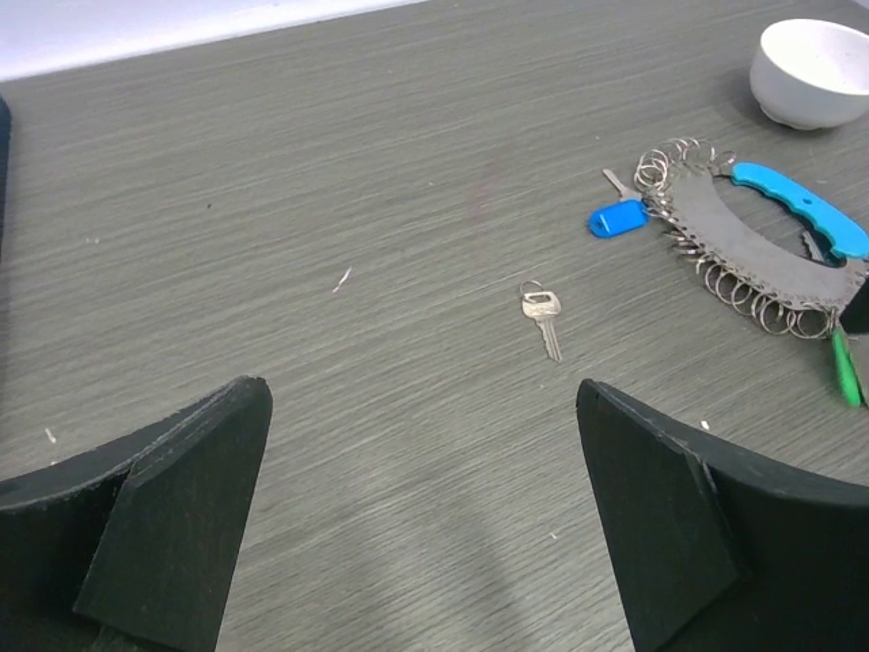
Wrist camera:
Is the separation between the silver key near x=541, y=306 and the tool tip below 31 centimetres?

yes

